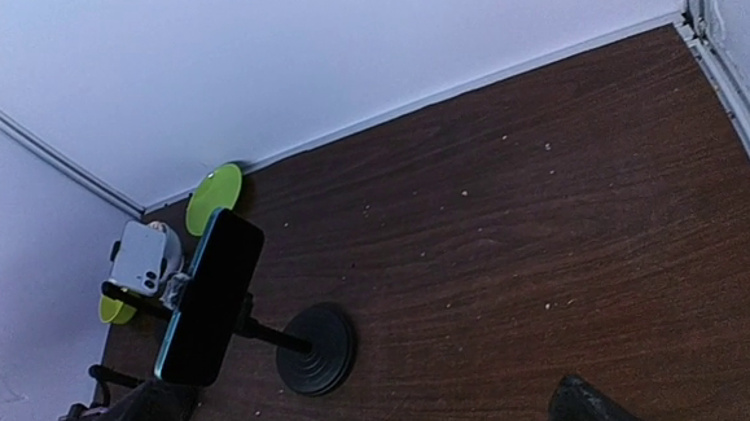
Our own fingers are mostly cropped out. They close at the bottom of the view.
Along the tool's pointing axis, how far past the tip is the phone? Use inches. Return JSON.
=> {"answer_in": 7.1}
gripper has to go left to reach the phone? Return JSON.
=> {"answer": true}
